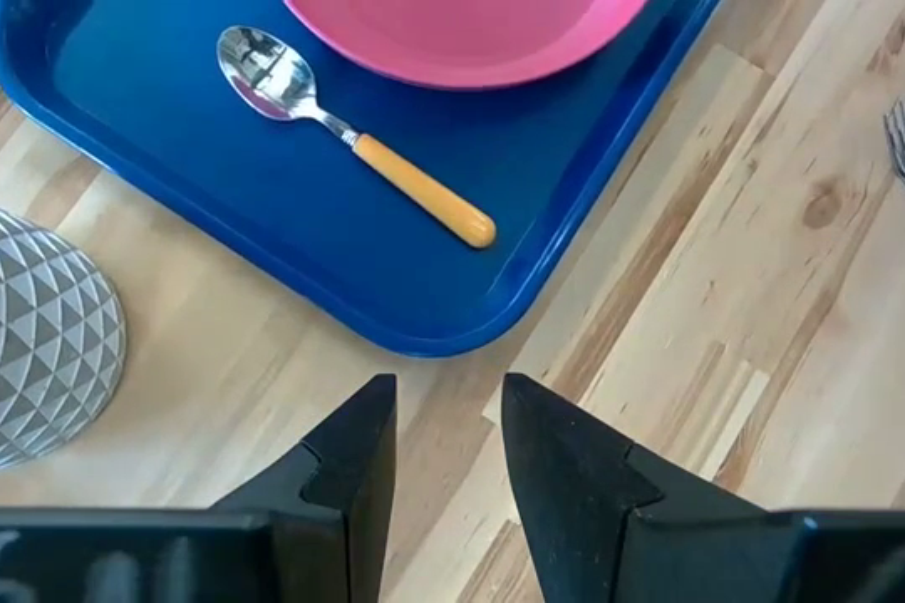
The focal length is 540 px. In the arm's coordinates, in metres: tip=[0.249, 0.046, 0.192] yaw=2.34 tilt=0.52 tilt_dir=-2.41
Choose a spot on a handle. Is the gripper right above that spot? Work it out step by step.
Handle: pixel (463, 218)
Going straight down, the gripper lands at: (418, 400)
Error right in the picture ≈ 0.026 m
Error up in the picture ≈ 0.103 m
Picture right, in the arm's axes = (cos(yaw), sin(yaw)) = (cos(2.34), sin(2.34)) = (-0.696, 0.718)
Picture up, in the arm's axes = (-sin(yaw), cos(yaw)) = (-0.718, -0.696)
Move = error right * picture right + error up * picture up = 0.026 * (-0.696, 0.718) + 0.103 * (-0.718, -0.696) = (-0.092, -0.053) m
Target = tip + move = (0.249, 0.046) + (-0.092, -0.053) = (0.157, -0.007) m
Length of the move = sqrt((-0.092)^2 + (-0.053)^2) = 0.106 m
Lined up (within 0.02 m)? 0.106 >= 0.02, so no
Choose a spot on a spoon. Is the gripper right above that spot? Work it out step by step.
Spoon: pixel (265, 67)
Going straight down, the gripper lands at: (418, 400)
Error right in the picture ≈ -0.089 m
Error up in the picture ≈ 0.191 m
Picture right, in the arm's axes = (cos(yaw), sin(yaw)) = (cos(2.34), sin(2.34)) = (-0.696, 0.718)
Picture up, in the arm's axes = (-sin(yaw), cos(yaw)) = (-0.718, -0.696)
Move = error right * picture right + error up * picture up = -0.089 * (-0.696, 0.718) + 0.191 * (-0.718, -0.696) = (-0.075, -0.197) m
Target = tip + move = (0.249, 0.046) + (-0.075, -0.197) = (0.174, -0.151) m
Length of the move = sqrt((-0.075)^2 + (-0.197)^2) = 0.211 m
Lined up (within 0.02 m)? 0.211 >= 0.02, so no
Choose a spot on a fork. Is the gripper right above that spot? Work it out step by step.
Fork: pixel (902, 124)
Going straight down, the gripper lands at: (418, 400)
Error right in the picture ≈ 0.308 m
Error up in the picture ≈ 0.171 m
Picture right, in the arm's axes = (cos(yaw), sin(yaw)) = (cos(2.34), sin(2.34)) = (-0.696, 0.718)
Picture up, in the arm's axes = (-sin(yaw), cos(yaw)) = (-0.718, -0.696)
Move = error right * picture right + error up * picture up = 0.308 * (-0.696, 0.718) + 0.171 * (-0.718, -0.696) = (-0.337, 0.102) m
Target = tip + move = (0.249, 0.046) + (-0.337, 0.102) = (-0.088, 0.148) m
Length of the move = sqrt((-0.337)^2 + 0.102^2) = 0.352 m
Lined up (within 0.02 m)? 0.352 >= 0.02, so no
